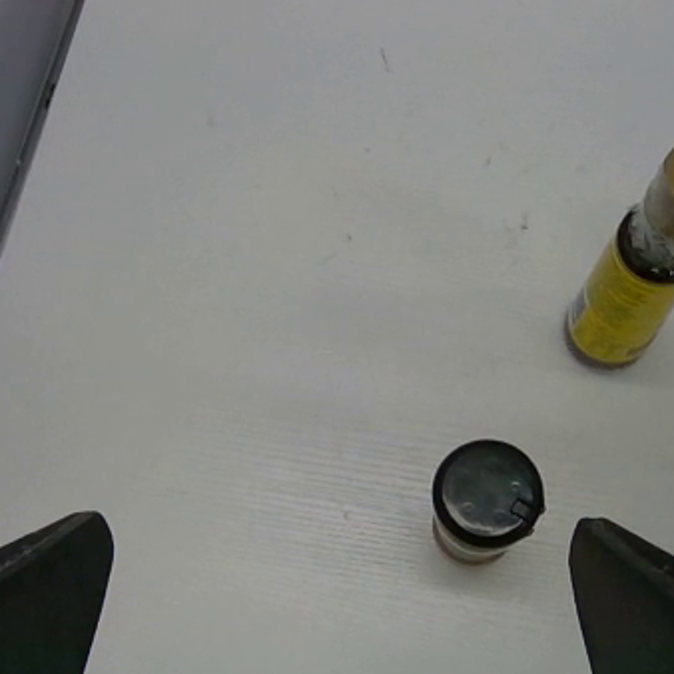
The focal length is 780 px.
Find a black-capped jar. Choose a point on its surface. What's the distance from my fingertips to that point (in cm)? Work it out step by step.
Where the fingertips would meet: pixel (339, 532), depth ≈ 14.9 cm
Black-capped jar: pixel (487, 501), depth ≈ 28.2 cm
Ahead = object depth - fingertip depth = 28.2 - 14.9 = 13.3 cm
Right of the fingertips ≈ 4.8 cm
Down from the fingertips ≈ 0.4 cm
Straight-line distance = √(ahead² + right² + down²) = √(13.3² + 4.8² + 0.4²) = 14.1 cm
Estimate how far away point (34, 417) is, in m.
0.41
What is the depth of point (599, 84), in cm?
43.9
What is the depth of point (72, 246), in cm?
43.7
